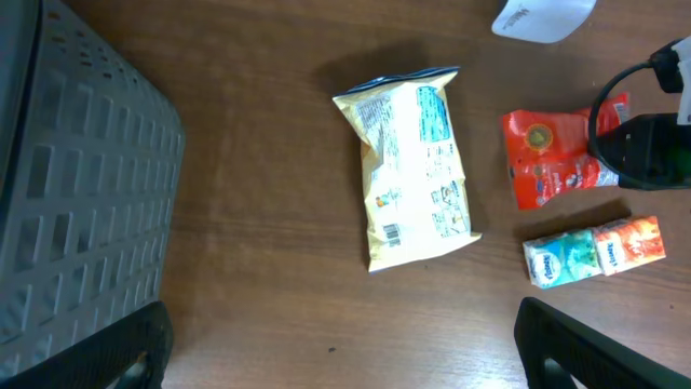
Along the camera's left-right direction, which way would the teal pack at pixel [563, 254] have to move to get farther from the barcode strip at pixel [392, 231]: left or right? Right
Which way, left or right, would the barcode strip travel in the picture if someone kicked it straight away from the teal pack? Left
Splitting the image down the middle, would the right piece hold more or less of the grey perforated basket at pixel [92, 142] than the left piece? Less
